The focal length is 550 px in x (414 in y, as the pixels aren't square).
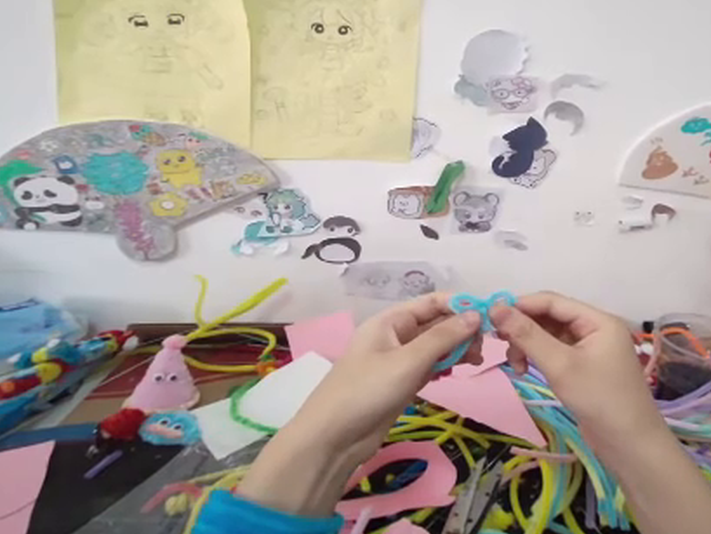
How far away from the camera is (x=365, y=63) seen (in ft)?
2.061

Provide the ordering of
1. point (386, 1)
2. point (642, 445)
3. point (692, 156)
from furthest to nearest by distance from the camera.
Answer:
1. point (692, 156)
2. point (386, 1)
3. point (642, 445)

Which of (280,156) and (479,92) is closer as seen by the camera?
(479,92)

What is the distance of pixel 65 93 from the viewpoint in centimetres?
67.7

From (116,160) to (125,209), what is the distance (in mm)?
81

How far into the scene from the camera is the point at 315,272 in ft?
2.558

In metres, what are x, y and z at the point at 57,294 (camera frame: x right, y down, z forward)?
(-0.364, 0.031, 0.826)

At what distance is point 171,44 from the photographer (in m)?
0.633

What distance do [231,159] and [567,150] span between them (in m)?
0.426

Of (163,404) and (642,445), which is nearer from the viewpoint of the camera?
(642,445)

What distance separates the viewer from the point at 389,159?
691 millimetres

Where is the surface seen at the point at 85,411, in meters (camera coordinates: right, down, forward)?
(-0.256, 0.174, 0.689)

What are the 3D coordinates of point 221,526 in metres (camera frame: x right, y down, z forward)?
(-0.052, 0.143, 0.310)

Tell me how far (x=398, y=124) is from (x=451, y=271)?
0.898 feet

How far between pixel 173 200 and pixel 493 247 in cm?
41.4

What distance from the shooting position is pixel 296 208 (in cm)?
73.9

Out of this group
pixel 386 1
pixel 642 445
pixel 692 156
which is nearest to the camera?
pixel 642 445

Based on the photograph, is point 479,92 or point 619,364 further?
point 479,92

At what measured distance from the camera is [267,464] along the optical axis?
12.31 inches

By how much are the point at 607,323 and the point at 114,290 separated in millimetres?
664

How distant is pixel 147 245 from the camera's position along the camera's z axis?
2.523ft

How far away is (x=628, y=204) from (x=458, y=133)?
0.908 ft

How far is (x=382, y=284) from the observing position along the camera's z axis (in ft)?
2.587
